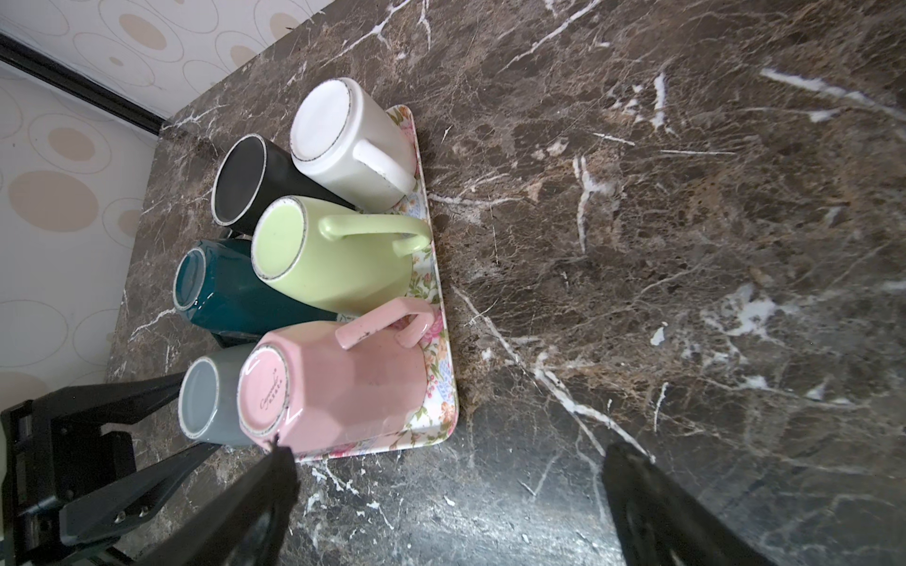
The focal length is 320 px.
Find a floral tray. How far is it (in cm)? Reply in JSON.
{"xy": [429, 427], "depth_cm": 24.7}
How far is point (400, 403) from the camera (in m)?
0.229
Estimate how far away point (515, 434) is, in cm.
22.2
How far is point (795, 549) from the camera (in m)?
0.153
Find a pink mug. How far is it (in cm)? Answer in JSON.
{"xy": [331, 380], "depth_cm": 18.1}
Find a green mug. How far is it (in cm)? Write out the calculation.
Location: (331, 256)
Edges: (328, 310), (348, 209)
Size in pixels = √((348 − 328)² + (310 − 209)²) = 103 px
Real size ≈ 7.3 cm
Depth = focal length × real size ÷ size in pixels = 320 × 7.3 ÷ 103 = 22.7 cm
